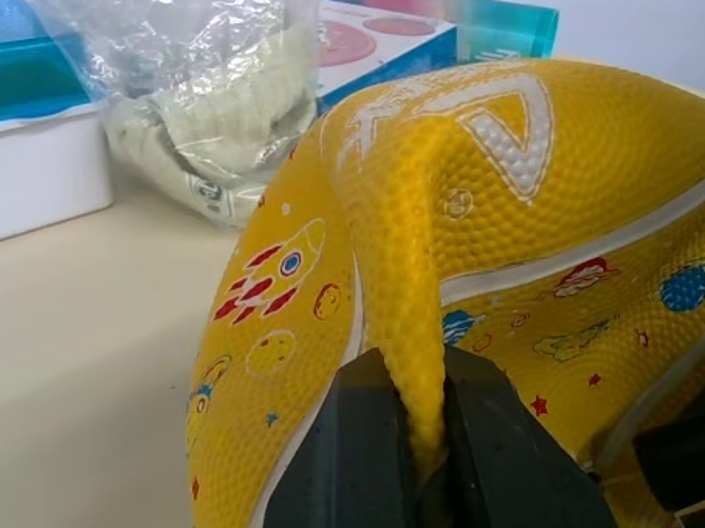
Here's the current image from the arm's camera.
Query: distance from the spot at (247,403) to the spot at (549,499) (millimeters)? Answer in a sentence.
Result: A string stretched from the spot at (247,403) to the spot at (549,499) would measure 73 mm.
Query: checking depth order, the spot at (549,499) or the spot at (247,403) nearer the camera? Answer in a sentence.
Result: Of the spot at (549,499) and the spot at (247,403), the shallower in depth is the spot at (549,499).
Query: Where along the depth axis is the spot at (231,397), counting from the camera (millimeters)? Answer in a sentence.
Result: Relative to the camera, the spot at (231,397) sits at a depth of 127 mm.
